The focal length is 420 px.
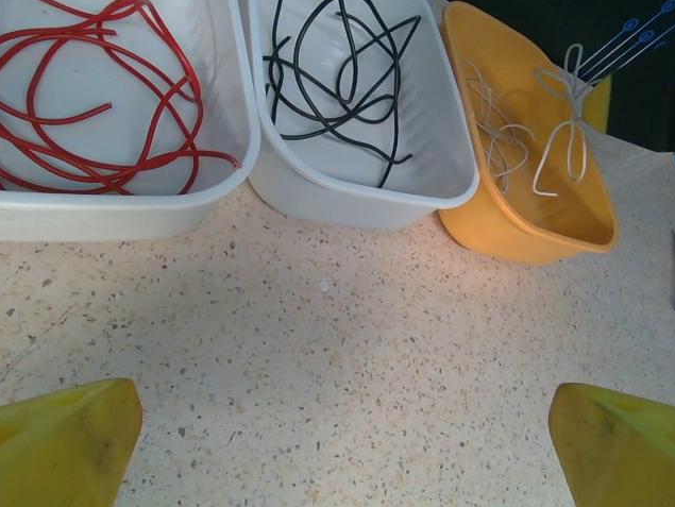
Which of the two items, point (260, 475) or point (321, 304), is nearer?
point (260, 475)

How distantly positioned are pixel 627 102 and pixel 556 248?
0.378ft

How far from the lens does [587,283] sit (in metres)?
0.413

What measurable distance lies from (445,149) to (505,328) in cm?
15.1

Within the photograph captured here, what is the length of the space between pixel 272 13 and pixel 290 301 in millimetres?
249

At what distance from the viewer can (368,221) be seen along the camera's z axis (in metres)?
0.282

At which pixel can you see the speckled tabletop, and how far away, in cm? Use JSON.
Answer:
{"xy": [338, 318], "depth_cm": 26.5}

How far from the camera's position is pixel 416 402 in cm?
26.6

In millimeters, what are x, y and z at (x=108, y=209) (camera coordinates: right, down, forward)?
(-91, -17, 164)

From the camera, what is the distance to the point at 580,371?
355 mm

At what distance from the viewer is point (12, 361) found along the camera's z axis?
179mm

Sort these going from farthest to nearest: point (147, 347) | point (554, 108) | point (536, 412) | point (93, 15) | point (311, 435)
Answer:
1. point (554, 108)
2. point (536, 412)
3. point (93, 15)
4. point (311, 435)
5. point (147, 347)

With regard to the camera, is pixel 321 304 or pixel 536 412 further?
pixel 536 412

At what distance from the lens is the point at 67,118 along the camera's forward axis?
22.7cm

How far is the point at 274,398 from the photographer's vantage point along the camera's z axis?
0.226m

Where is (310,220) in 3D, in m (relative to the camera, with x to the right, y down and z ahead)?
(-0.018, -0.022, 0.275)

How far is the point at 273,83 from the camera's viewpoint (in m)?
0.311

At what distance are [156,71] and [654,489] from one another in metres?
0.305
